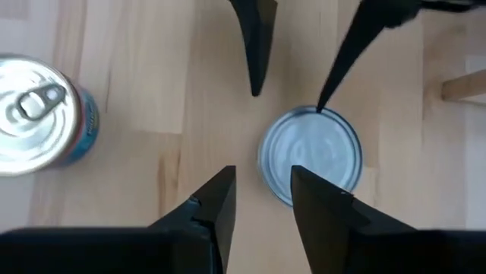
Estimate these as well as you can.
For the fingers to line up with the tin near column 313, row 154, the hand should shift 5.4 centimeters right.
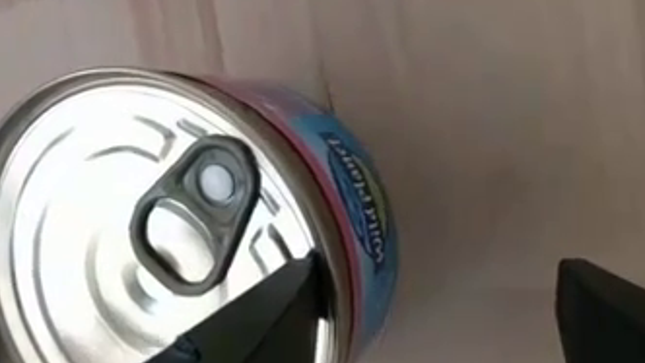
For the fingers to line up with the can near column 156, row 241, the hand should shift 4.9 centimeters left.
